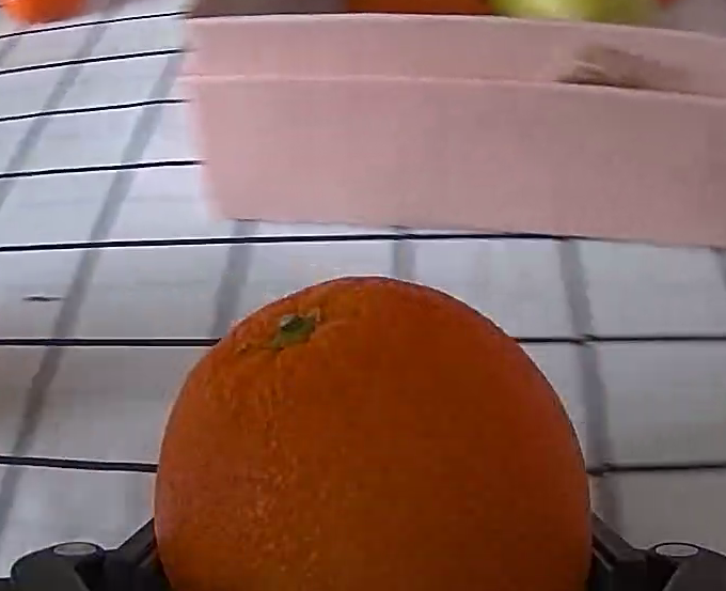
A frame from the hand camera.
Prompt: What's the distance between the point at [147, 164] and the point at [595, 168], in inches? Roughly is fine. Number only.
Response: 6

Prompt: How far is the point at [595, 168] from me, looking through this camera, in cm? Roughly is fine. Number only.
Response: 21

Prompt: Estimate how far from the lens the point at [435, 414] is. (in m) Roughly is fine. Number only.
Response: 0.09

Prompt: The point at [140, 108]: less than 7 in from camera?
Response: No.

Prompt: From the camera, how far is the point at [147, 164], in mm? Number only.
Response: 267

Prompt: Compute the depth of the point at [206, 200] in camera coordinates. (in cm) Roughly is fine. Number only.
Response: 24

